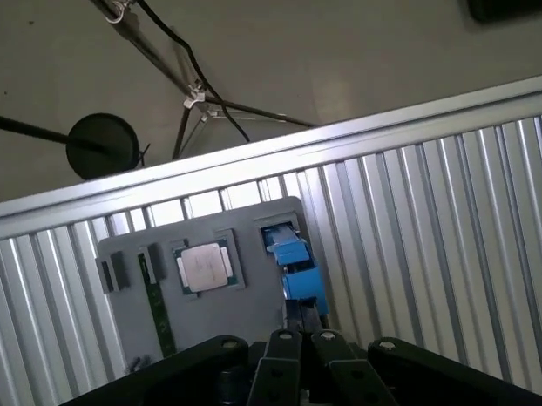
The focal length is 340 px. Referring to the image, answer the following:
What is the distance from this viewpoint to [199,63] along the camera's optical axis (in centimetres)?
114.3

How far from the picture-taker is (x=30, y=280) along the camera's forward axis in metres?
0.345

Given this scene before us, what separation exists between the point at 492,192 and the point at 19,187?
1.383 m

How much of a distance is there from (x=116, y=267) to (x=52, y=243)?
82 millimetres

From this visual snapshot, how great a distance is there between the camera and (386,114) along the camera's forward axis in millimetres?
336

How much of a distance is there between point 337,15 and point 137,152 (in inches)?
32.05

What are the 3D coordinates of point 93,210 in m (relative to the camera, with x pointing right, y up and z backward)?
(-0.179, -0.007, -0.342)

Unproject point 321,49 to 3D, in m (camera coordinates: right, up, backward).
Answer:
(0.168, 0.516, -1.142)

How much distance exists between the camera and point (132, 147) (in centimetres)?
112.3

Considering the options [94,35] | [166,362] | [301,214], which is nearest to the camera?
[166,362]

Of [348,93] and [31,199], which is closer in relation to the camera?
[31,199]

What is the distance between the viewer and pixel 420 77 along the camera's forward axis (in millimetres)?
1143

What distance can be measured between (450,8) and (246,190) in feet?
3.916

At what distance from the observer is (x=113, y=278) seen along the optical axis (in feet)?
1.029

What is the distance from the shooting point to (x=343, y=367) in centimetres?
8.7

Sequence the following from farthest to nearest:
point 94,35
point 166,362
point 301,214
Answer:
point 94,35 > point 301,214 > point 166,362

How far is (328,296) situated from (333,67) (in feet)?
3.240

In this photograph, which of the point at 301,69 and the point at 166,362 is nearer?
the point at 166,362

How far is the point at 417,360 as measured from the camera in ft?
0.314

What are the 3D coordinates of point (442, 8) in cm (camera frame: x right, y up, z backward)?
(57.3, 65.2, -113.3)

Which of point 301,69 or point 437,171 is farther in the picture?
point 301,69

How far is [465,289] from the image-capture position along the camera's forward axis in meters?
0.342

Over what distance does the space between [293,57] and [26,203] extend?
3.254ft
